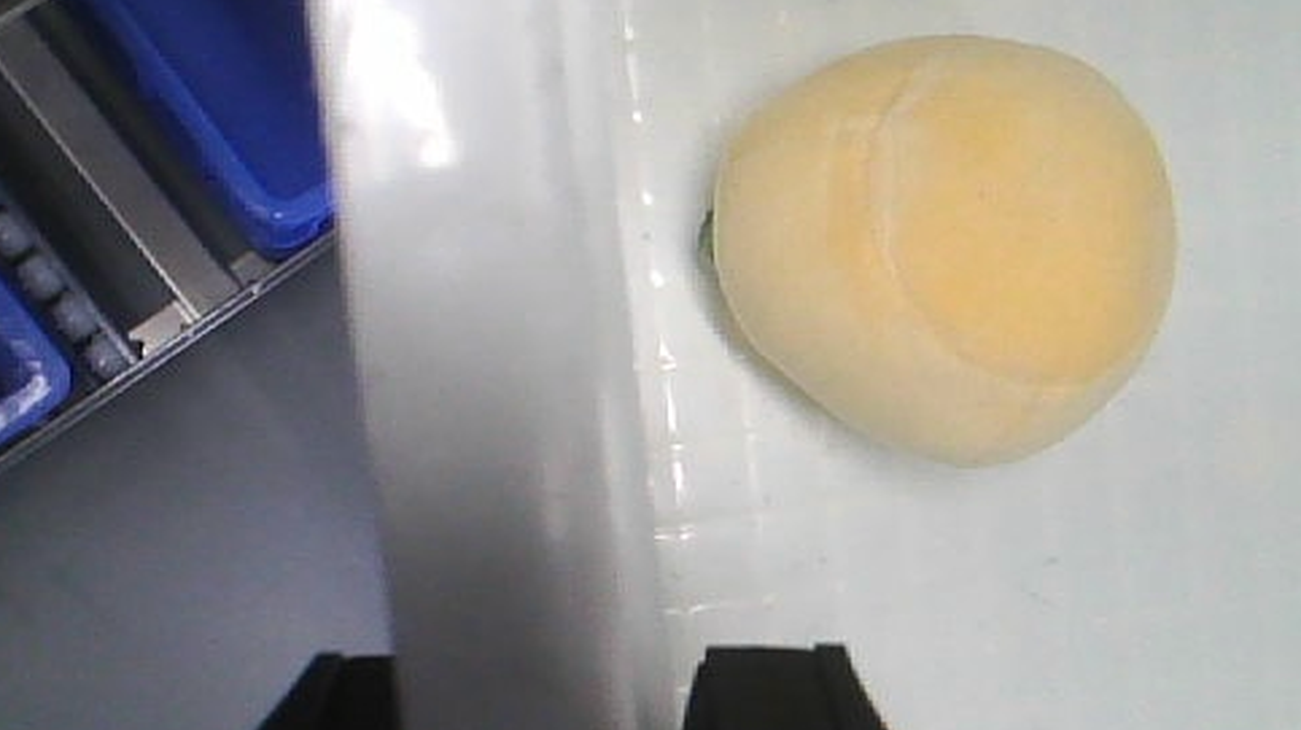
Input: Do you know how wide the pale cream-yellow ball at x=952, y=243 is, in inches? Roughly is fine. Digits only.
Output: 4
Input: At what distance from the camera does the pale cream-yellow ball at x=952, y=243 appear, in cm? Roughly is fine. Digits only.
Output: 25
